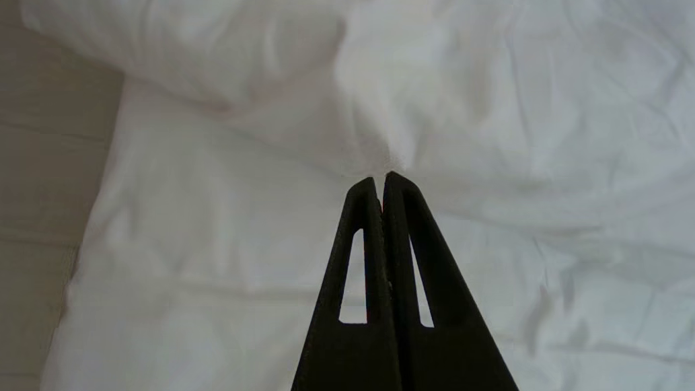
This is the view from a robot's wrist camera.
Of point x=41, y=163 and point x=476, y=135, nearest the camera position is point x=476, y=135.
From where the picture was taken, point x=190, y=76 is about 23.1 cm away.
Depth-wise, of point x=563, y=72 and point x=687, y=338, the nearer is point x=563, y=72.
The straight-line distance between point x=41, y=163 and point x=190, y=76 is 65.6 cm.
